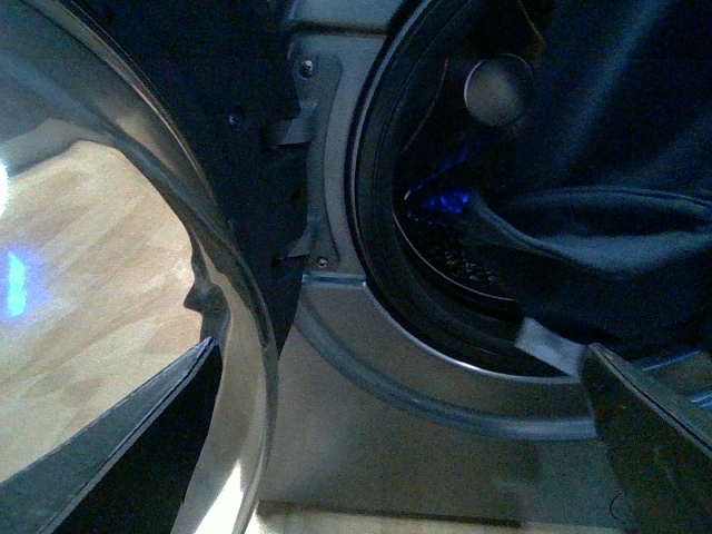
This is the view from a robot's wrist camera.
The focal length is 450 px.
Give a pixel on the washing machine, and its distance along the optical axis in cm.
<367, 367>, 44 centimeters

